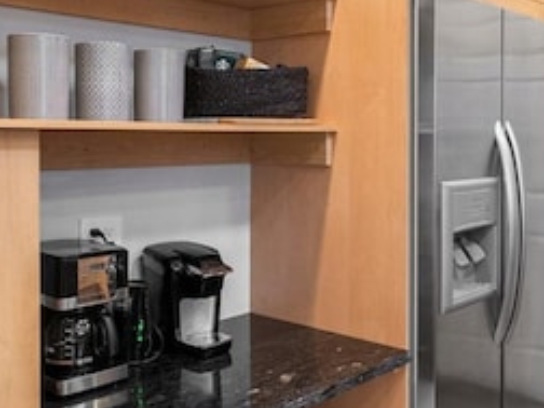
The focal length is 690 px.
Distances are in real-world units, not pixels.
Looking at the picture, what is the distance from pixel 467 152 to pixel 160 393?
1.09 metres

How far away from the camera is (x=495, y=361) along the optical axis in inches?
86.5

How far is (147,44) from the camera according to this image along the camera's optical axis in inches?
80.0

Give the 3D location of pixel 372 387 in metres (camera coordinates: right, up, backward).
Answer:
(0.30, -0.54, -2.07)

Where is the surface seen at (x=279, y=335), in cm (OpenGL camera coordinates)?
(3, -39, -214)

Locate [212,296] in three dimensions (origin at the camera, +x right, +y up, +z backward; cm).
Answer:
(-16, -25, -196)

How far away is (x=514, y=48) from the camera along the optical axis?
7.23ft

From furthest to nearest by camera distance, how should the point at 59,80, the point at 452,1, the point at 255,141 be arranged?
the point at 255,141, the point at 452,1, the point at 59,80

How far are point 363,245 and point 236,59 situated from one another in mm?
666

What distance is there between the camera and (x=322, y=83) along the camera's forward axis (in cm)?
213

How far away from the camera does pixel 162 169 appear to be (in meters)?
2.10

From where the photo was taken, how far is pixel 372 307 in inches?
80.5

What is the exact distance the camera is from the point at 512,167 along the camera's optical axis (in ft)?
7.03

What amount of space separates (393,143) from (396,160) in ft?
0.17

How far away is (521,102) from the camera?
2.26m

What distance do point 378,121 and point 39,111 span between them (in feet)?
3.05

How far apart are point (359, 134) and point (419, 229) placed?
1.10 ft

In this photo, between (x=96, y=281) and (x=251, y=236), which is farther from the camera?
(x=251, y=236)

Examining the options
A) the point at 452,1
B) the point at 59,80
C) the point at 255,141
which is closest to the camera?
the point at 59,80

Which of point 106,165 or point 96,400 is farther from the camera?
point 106,165

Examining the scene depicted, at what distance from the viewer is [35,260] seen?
1468 mm

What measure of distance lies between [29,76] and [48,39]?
93 mm

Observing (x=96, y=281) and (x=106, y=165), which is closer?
(x=96, y=281)
